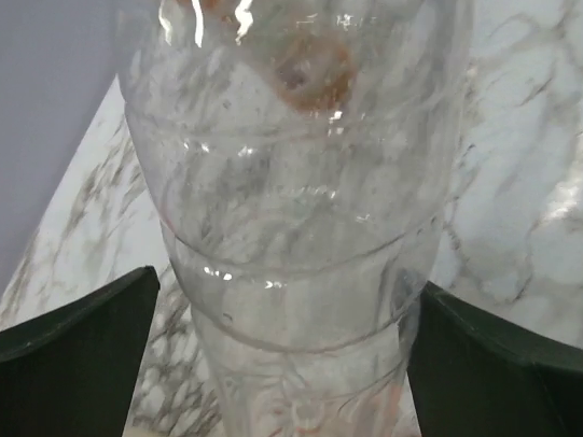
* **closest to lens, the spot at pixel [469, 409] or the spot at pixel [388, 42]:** The spot at pixel [469, 409]
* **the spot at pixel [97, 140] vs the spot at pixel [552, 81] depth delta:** 11.5 in
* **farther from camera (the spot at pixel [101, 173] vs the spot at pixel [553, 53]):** The spot at pixel [101, 173]
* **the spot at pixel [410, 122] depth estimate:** 12.1 in
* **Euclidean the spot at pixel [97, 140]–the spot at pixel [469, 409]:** 22.5 in
